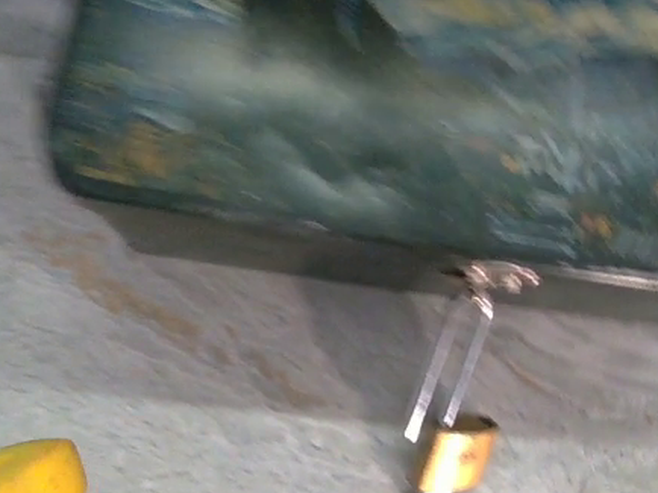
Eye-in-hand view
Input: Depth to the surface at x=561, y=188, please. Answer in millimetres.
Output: From the viewpoint of this photo, the surface at x=561, y=188 is 165 millimetres away.
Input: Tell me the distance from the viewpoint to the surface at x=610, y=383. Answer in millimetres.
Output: From the viewpoint of this photo, the surface at x=610, y=383 is 247 millimetres away.
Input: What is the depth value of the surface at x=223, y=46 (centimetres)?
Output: From the viewpoint of this photo, the surface at x=223, y=46 is 15.7 centimetres away.
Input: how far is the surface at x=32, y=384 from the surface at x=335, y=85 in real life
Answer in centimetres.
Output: The distance from the surface at x=335, y=85 to the surface at x=32, y=384 is 14.9 centimetres.
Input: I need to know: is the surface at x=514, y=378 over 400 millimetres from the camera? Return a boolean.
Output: false
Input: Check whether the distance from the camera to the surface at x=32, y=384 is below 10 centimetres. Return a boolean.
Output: false
